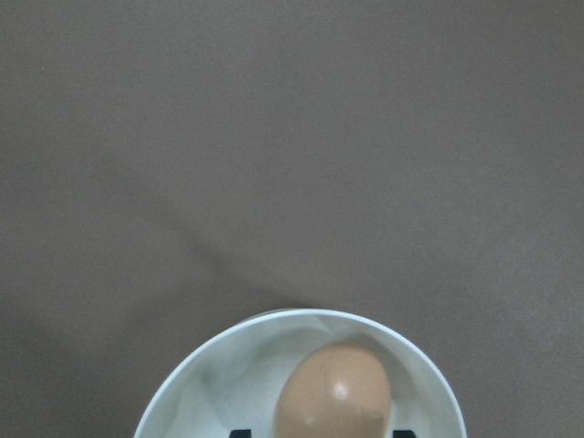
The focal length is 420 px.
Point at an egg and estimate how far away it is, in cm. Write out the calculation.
Location: (335, 393)
Endpoints: (283, 390), (390, 390)
Apparent size = 390 - 283 = 107 px
Physical size ≈ 4.1 cm
Depth = focal length × physical size / apparent size = 420 × 4.1 / 107 = 16.1 cm
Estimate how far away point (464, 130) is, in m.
0.193
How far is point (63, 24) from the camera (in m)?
0.170
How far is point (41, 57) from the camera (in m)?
0.170
